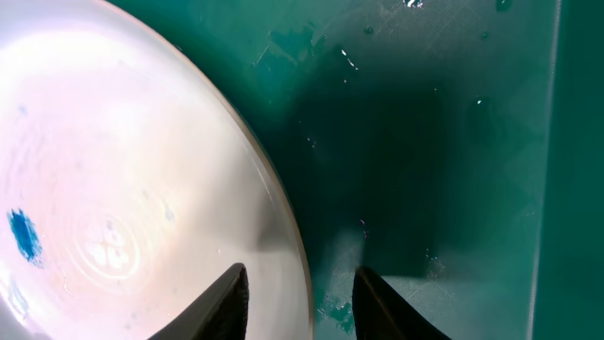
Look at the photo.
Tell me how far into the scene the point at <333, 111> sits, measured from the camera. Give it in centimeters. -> Roughly 9.1 centimeters.
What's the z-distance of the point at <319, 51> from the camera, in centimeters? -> Roughly 8.8 centimeters.
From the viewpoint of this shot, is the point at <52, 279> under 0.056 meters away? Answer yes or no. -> No.
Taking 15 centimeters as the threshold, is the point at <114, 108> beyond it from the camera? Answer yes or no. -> No.
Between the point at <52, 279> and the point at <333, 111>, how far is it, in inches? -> Roughly 5.6 inches.
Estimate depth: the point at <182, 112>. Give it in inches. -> Roughly 3.8 inches.
